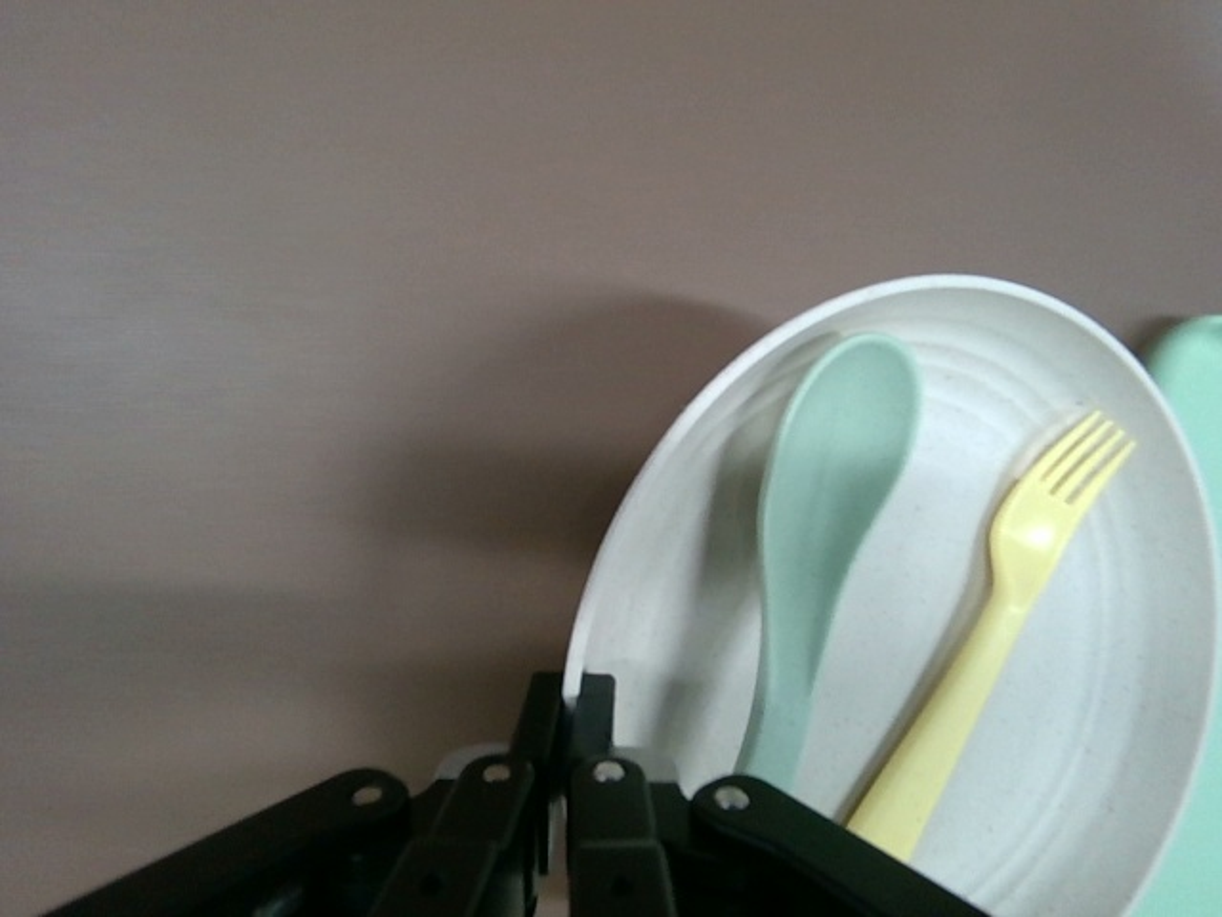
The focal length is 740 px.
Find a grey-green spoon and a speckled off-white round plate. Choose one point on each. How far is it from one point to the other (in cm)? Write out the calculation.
Grey-green spoon: at (846, 434), depth ~ 18.8 cm
Speckled off-white round plate: at (1058, 810), depth ~ 22.4 cm
Offset in the image plane ~ 13.6 cm
Depth offset = 22.4 - 18.8 = 3.6 cm
Straight-line distance = sqrt(offset in the image plane**2 + depth offset**2) = sqrt(13.6**2 + 3.6**2) = 14.1 cm
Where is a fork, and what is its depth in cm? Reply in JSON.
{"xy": [1045, 505], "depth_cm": 21.7}
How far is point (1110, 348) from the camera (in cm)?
19.3
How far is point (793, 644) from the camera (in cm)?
18.6
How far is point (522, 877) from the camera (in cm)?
11.1
